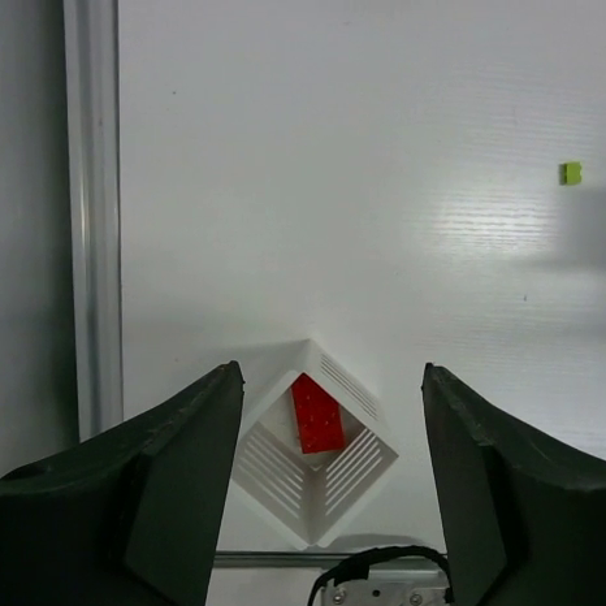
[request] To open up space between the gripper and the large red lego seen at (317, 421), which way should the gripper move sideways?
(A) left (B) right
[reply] B
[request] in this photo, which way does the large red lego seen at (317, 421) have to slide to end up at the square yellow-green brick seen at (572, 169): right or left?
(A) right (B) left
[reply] A
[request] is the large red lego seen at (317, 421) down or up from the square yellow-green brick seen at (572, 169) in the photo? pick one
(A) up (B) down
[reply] B
